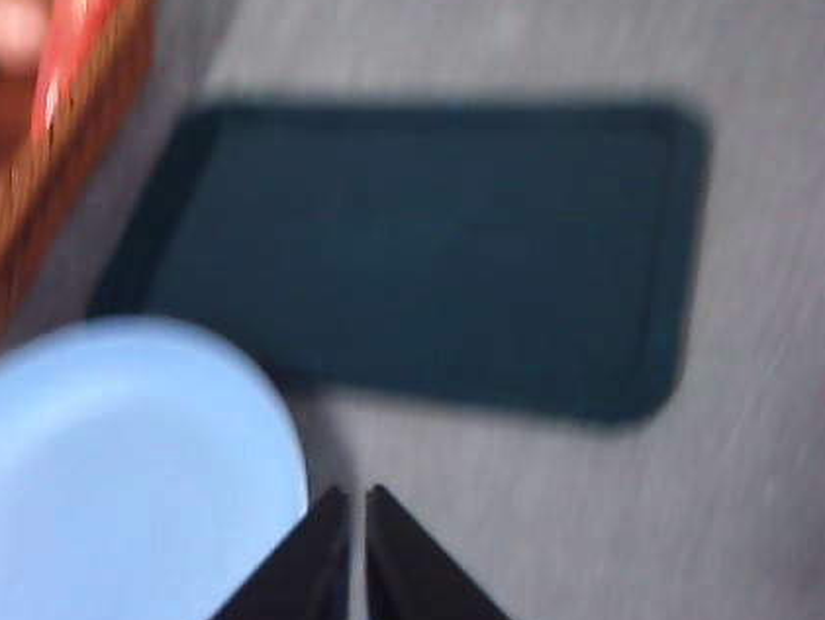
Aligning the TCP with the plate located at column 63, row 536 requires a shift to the left.
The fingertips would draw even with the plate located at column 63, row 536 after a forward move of 20.6 cm.
